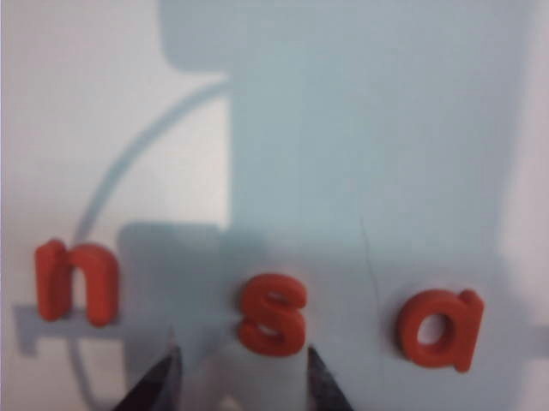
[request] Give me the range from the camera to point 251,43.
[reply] About 0.099 m.
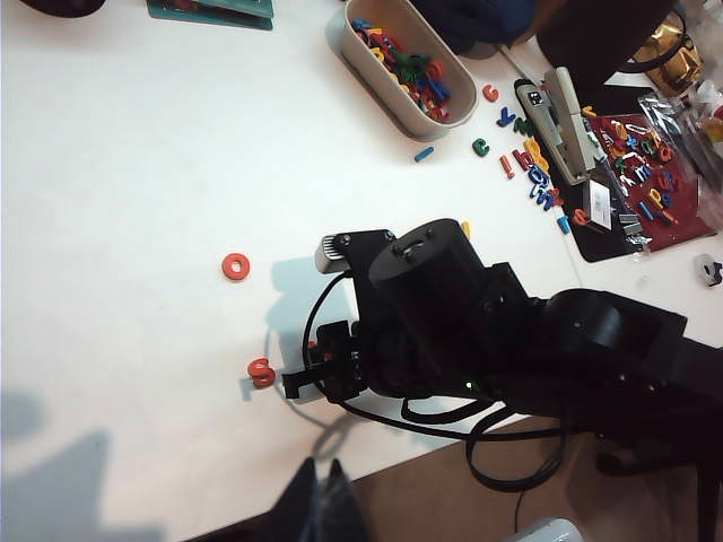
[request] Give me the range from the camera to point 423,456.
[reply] About 0.491 m.
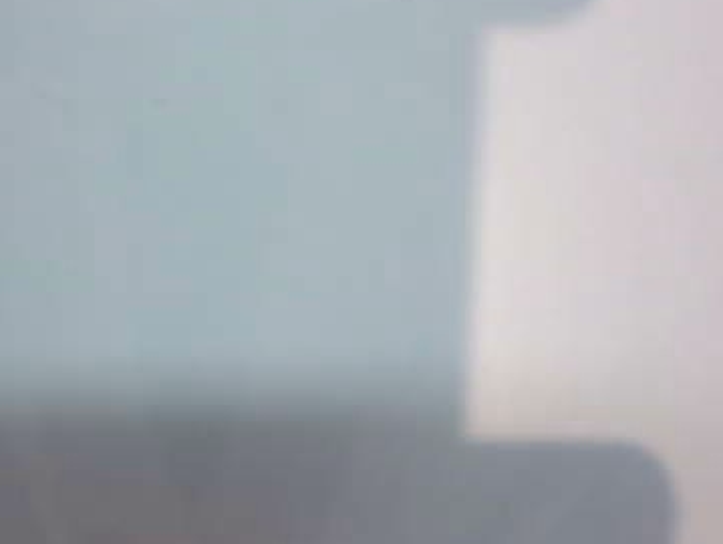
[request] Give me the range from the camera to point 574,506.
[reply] About 0.096 m.
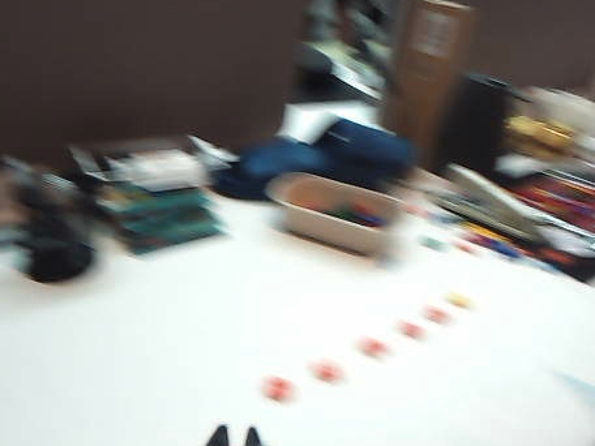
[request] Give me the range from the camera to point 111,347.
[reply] About 0.577 m.
